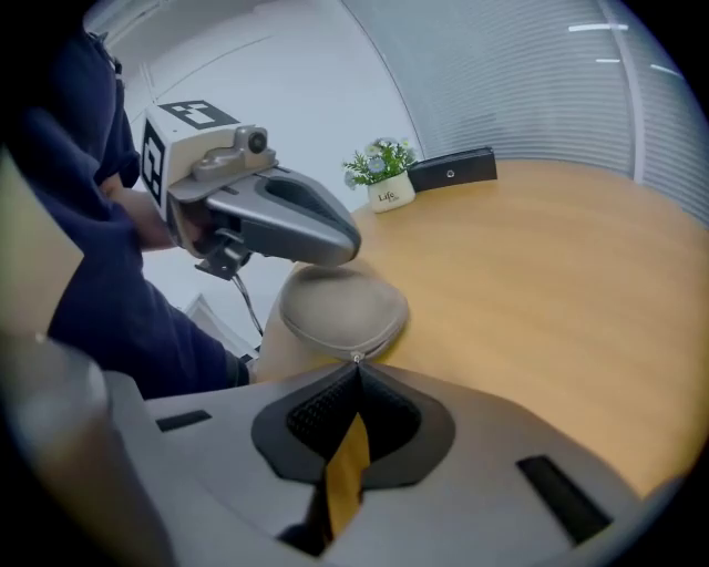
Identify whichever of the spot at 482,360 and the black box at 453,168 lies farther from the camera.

the black box at 453,168

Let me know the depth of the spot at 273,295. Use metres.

about 1.167 m

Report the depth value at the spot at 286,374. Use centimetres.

about 15.8 cm

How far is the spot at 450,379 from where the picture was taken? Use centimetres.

about 9.5 cm

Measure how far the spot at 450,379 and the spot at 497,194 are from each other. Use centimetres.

about 36.9 cm

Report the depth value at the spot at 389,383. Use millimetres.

about 79 mm

